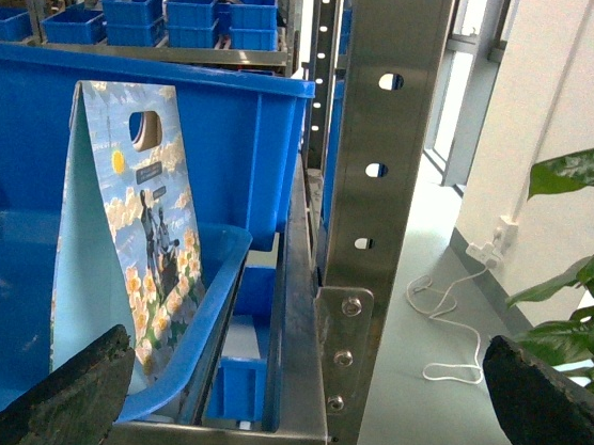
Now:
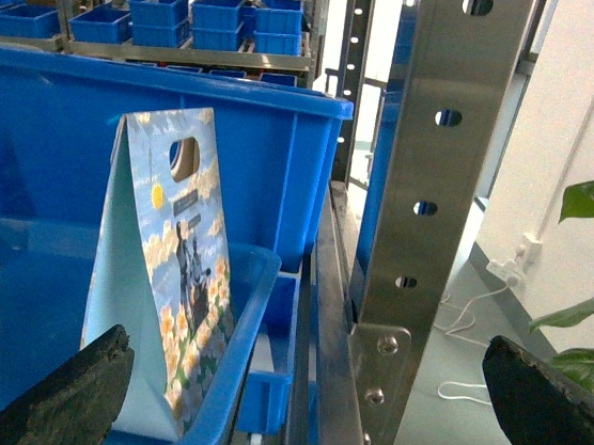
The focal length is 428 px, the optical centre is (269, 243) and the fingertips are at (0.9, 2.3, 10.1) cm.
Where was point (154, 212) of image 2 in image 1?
[115, 177]
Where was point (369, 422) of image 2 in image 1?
[340, 384]
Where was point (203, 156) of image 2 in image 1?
[165, 131]
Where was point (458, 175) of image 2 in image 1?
[405, 137]
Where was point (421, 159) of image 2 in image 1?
[368, 123]
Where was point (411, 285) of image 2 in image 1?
[370, 246]
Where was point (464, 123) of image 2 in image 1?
[405, 86]
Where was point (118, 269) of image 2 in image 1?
[83, 233]
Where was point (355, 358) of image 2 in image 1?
[322, 320]
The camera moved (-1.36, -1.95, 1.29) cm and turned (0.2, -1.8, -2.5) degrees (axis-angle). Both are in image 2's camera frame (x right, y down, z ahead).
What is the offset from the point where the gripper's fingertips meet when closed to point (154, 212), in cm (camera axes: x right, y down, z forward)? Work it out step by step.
In image 1: (115, 177)
Lens distortion: small
Without the rotation = (115, 177) rotated by (-0.2, 1.8, 2.5) degrees = (133, 173)
Parallax in y = 173 − 212 = -39 px
Pixels from centre = 173 − 243 = -70 px
Depth = (focal length × move down − pixels from centre × move ahead) / parallax = (428 × (-1.95) − (-70) × 1.29) / (-39) = (-834.6 − (-90.3)) / (-39) = -744.3 / (-39) = 19.1 cm
Right of the camera = (x − centre x) × depth / focal length = (154 − 269) × 19.1 / 428 = -5.1 cm
Down from the camera = (y − centre y) × depth / focal length = (212 − 243) × 19.1 / 428 = -1.4 cm
From the fingertips = (right, down, depth) − fingertips = (-5.1, -1.4, 19.1) − (0.9, 2.3, 10.1) = (-6.0, -3.7, 9.0) cm
Would closing now pinch that exact spot? no
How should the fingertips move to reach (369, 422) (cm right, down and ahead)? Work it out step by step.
In image 1: (340, 384)
Lens distortion: small
Without the rotation = (340, 384) rotated by (-0.2, 1.8, 2.5) degrees = (348, 390)
Parallax in y = 390 − 422 = -32 px
Pixels from centre = 390 − 243 = 147 px
Depth = (focal length × move down − pixels from centre × move ahead) / parallax = (428 × (-1.95) − 147 × 1.29) / (-32) = (-834.6 − 189.63) / (-32) = -1024.23 / (-32) = 32.0 cm
Right of the camera = (x − centre x) × depth / focal length = (369 − 269) × 32.0 / 428 = 7.5 cm
Down from the camera = (y − centre y) × depth / focal length = (422 − 243) × 32.0 / 428 = 13.4 cm
From the fingertips = (right, down, depth) − fingertips = (7.5, 13.4, 32.0) − (0.9, 2.3, 10.1) = (6.6, 11.1, 21.9) cm
Would closing now pinch that exact spot? no
